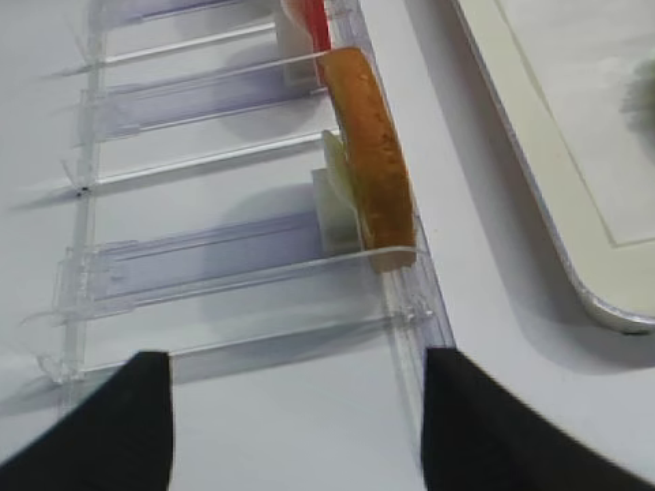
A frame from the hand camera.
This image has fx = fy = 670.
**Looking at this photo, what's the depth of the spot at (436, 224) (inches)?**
13.6 in

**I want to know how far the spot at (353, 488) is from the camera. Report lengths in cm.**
28.3 cm

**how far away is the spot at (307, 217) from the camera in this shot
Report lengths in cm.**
35.4 cm

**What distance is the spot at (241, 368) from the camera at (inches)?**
12.3 in

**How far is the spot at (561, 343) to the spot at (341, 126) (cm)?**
14.4 cm

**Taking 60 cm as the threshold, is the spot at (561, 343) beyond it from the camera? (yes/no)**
No

